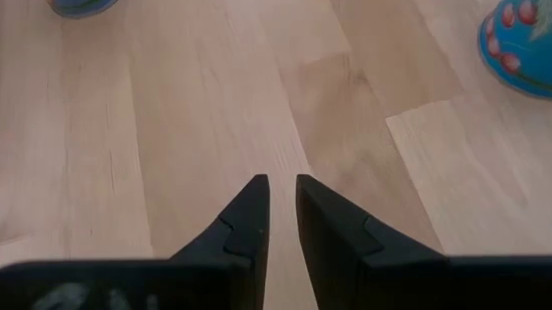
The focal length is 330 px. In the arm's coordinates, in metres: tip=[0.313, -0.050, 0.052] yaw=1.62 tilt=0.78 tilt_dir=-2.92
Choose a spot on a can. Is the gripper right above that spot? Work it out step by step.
Can: at (529, 34)
Where the gripper would land: (297, 221)
Gap right in the picture ≈ 0.114 m
Gap up in the picture ≈ 0.078 m
Picture right, in the arm's axes = (cos(yaw), sin(yaw)) = (cos(1.62), sin(1.62)) = (-0.049, 0.999)
Picture up, in the arm's axes = (-sin(yaw), cos(yaw)) = (-0.999, -0.049)
Move = gap right × picture right + gap up × picture up = 0.114 × (-0.049, 0.999) + 0.078 × (-0.999, -0.049) = (-0.084, 0.110) m
Target = tip + move = (0.313, -0.050) + (-0.084, 0.110) = (0.229, 0.060) m
Distance to move = √((-0.084)² + 0.110²) = 0.138 m
Lined up (within 0.02 m)? 0.138 ≥ 0.02, so no
